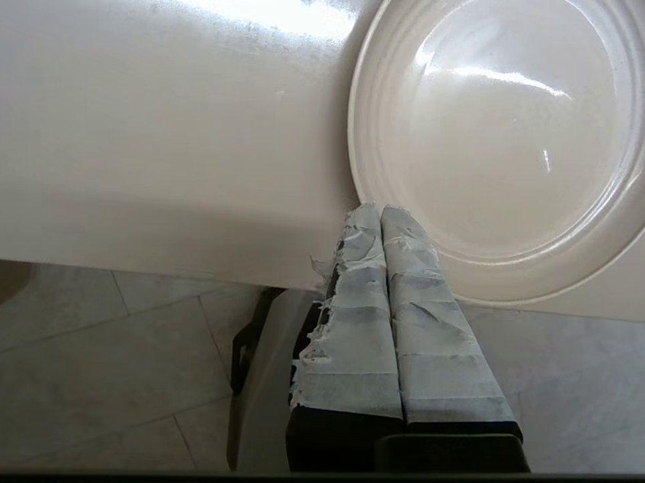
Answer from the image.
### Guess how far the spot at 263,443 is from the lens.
41.7 in or so.

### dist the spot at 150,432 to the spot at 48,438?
approx 10.6 in

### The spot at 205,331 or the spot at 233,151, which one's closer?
Looks like the spot at 233,151.

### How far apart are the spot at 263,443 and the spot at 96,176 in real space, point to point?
Looks like 39.1 in.

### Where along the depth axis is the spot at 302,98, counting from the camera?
The depth is 8.8 in.

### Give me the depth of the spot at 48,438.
Roughly 48.9 in.

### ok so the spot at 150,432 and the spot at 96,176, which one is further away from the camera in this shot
Farther: the spot at 150,432

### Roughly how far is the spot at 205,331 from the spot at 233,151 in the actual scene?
Around 42.5 in, point to point.

